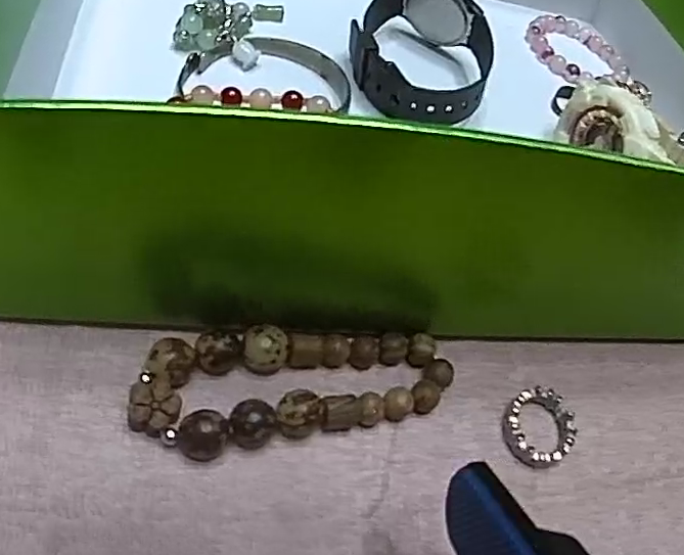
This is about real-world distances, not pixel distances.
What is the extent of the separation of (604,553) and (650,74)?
23.1cm

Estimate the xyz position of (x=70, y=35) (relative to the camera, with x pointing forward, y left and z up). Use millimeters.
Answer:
(214, 101, 96)

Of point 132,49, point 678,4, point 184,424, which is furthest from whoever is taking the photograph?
point 678,4

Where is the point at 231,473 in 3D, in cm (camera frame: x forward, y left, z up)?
(14.1, 2.5, -4.6)

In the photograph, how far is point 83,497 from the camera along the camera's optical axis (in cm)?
12.8

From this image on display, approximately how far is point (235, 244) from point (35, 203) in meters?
0.043

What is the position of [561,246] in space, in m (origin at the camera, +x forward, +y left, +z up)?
(0.144, -0.053, 0.007)

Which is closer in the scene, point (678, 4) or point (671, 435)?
point (671, 435)

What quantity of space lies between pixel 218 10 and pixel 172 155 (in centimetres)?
14.7

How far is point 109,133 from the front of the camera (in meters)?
0.101

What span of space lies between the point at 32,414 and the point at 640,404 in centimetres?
17.7

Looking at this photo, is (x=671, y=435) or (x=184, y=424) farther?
(x=671, y=435)

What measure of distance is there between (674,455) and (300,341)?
12.7 centimetres

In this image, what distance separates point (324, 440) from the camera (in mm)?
152

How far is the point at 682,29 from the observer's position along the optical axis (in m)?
0.252

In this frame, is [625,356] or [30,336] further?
[625,356]

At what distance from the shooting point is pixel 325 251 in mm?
136

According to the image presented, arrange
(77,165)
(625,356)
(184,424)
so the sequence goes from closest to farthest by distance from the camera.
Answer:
(77,165) → (184,424) → (625,356)

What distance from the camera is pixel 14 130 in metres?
0.096

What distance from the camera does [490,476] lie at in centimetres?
10.9

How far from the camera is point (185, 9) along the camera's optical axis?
0.229m

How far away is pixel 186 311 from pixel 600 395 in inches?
4.95

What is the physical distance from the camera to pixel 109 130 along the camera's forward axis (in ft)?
0.328
